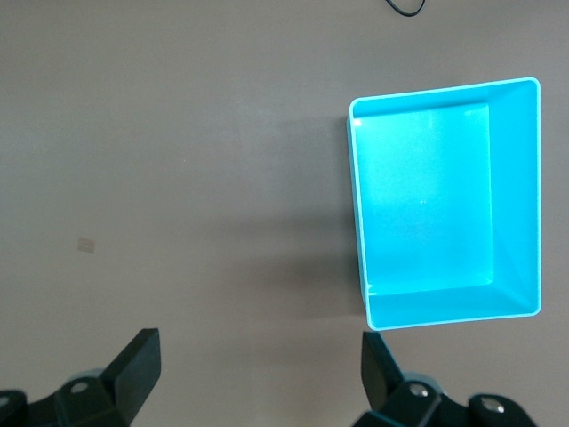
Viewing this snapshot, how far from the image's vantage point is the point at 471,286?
0.567 meters

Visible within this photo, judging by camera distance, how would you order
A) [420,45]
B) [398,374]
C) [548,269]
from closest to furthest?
[398,374] < [420,45] < [548,269]

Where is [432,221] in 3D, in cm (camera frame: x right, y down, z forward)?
(23.7, 1.1, 55.7)

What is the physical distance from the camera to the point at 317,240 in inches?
22.37

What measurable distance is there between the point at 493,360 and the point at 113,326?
2.176 ft

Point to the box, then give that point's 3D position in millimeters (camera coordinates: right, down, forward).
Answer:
[356,205], at (97, -14, 484)

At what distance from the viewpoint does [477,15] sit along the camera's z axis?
51.4 cm

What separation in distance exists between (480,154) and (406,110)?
5.46 inches

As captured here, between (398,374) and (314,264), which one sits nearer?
(398,374)

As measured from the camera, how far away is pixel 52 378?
619 mm

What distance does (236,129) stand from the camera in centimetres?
54.9

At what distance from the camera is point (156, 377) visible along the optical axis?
0.145 meters

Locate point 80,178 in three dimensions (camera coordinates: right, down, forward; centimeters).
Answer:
(-34.3, -6.1, 56.8)

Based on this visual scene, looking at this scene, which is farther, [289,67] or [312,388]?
[312,388]

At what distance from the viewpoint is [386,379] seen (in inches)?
4.49

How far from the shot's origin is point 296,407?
609 mm

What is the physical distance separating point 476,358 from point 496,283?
0.139 meters

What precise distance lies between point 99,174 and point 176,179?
13.0 centimetres
